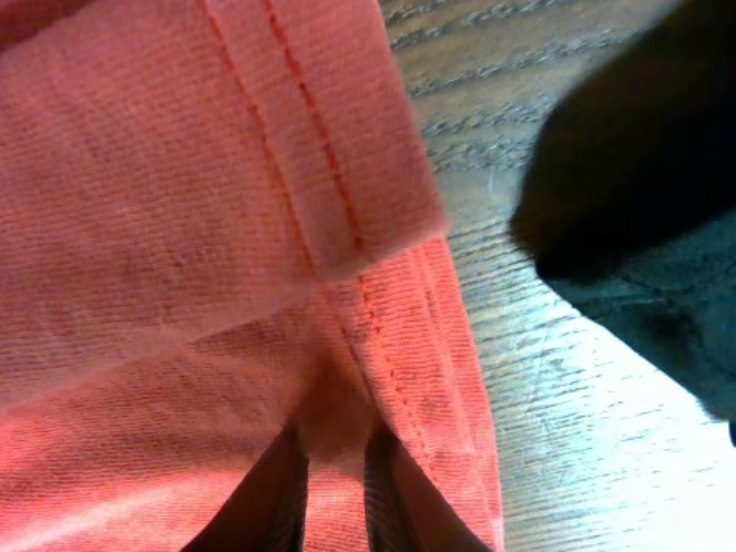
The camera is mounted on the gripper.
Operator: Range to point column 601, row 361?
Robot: Roughly 89 mm
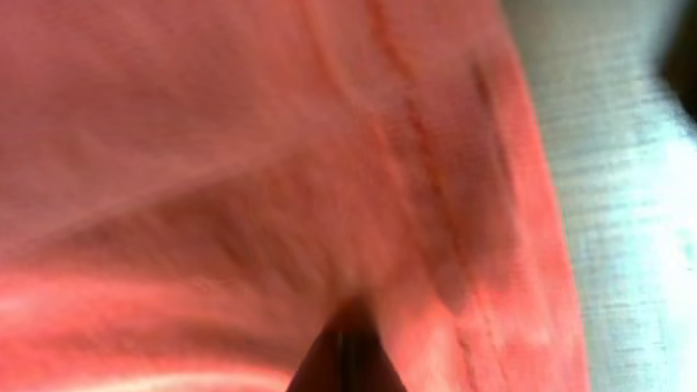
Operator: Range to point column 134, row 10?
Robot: Roughly 72 mm
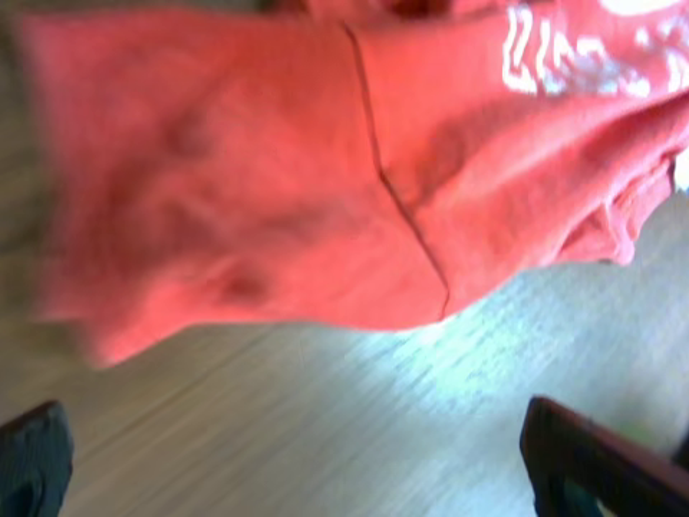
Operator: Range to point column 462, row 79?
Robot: Roughly 213 mm
